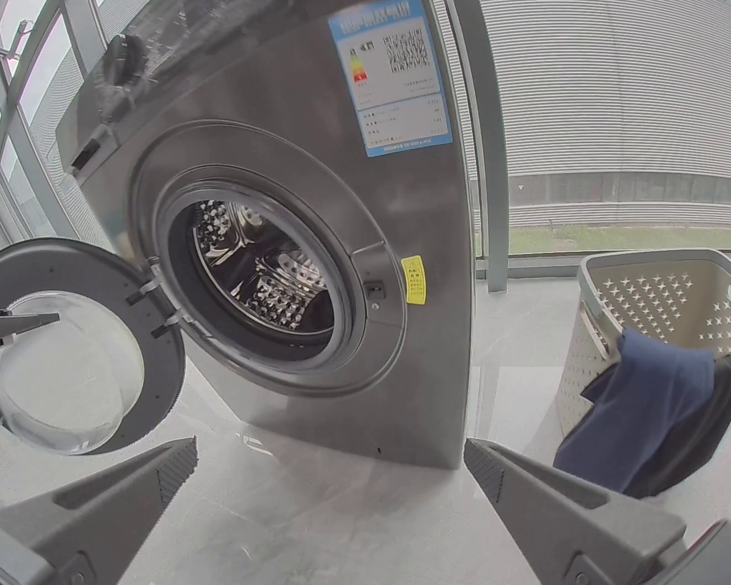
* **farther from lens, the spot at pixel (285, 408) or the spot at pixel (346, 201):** The spot at pixel (285, 408)
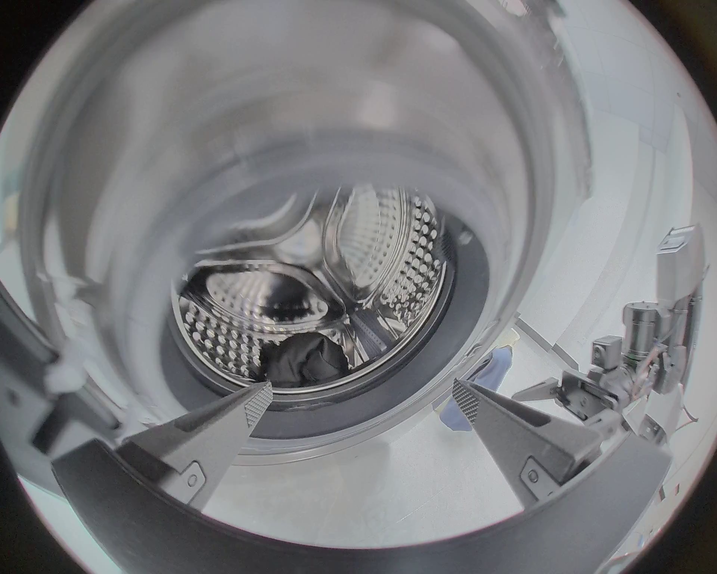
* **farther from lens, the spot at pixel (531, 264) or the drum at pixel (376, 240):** The drum at pixel (376, 240)
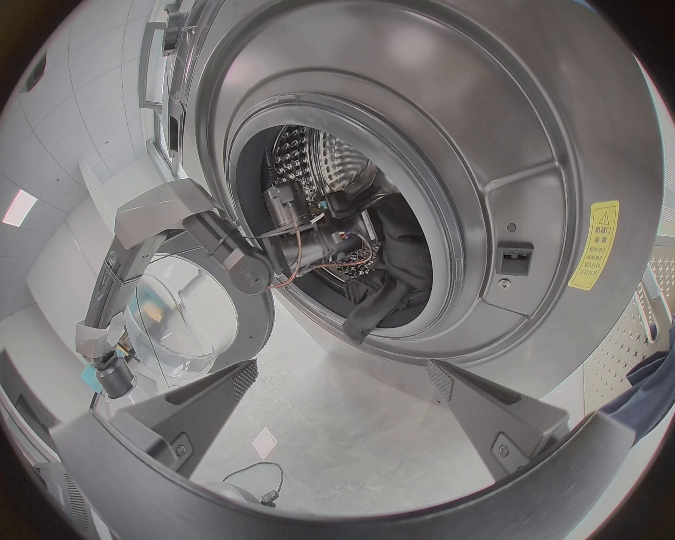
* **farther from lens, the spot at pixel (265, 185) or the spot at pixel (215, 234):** The spot at pixel (265, 185)
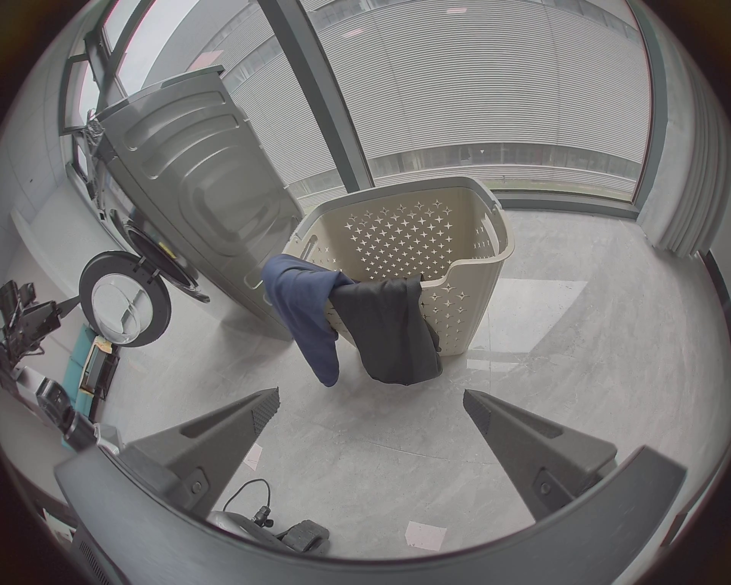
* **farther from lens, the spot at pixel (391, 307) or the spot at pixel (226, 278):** The spot at pixel (226, 278)
